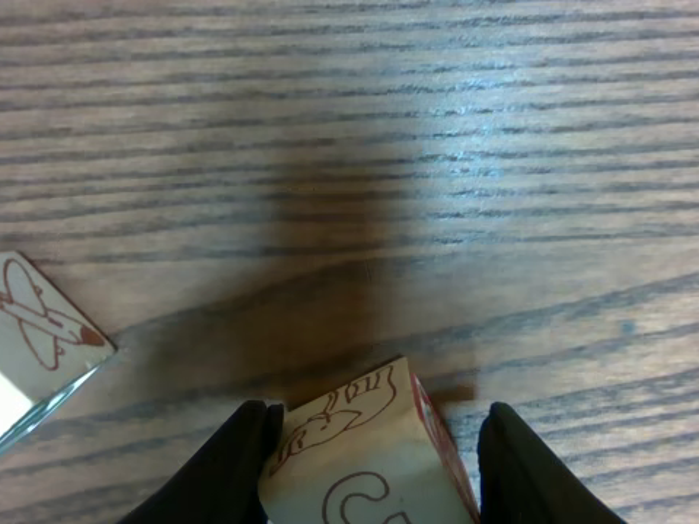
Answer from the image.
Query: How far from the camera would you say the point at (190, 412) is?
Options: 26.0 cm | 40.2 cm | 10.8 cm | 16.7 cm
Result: 10.8 cm
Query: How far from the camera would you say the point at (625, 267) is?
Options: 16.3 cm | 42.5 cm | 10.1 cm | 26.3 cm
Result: 10.1 cm
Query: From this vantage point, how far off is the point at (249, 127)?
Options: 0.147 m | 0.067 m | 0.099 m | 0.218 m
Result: 0.099 m
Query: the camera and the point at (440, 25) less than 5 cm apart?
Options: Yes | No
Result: No
